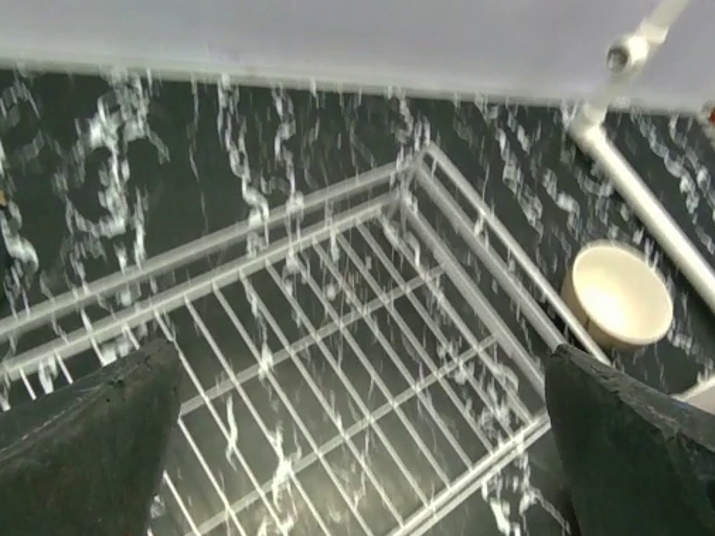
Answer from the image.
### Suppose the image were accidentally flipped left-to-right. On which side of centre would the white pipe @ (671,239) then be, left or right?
left

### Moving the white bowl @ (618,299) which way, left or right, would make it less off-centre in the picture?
left

